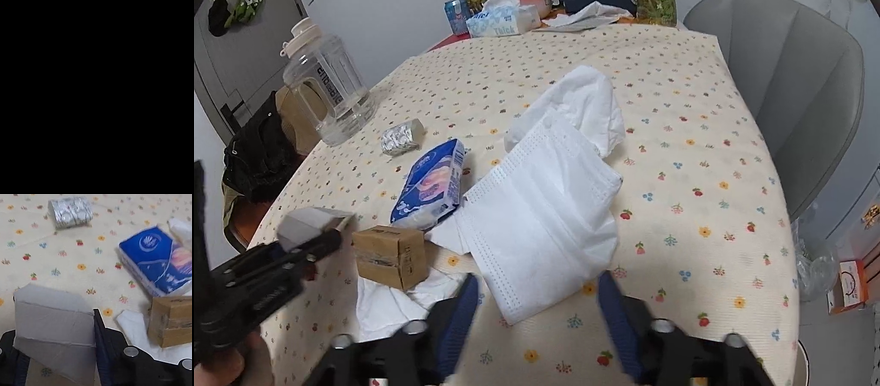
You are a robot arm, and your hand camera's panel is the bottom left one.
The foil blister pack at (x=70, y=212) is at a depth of 19.3 cm.
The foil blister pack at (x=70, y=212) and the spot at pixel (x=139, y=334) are 13.6 cm apart.
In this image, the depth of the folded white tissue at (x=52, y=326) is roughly 8.8 cm.
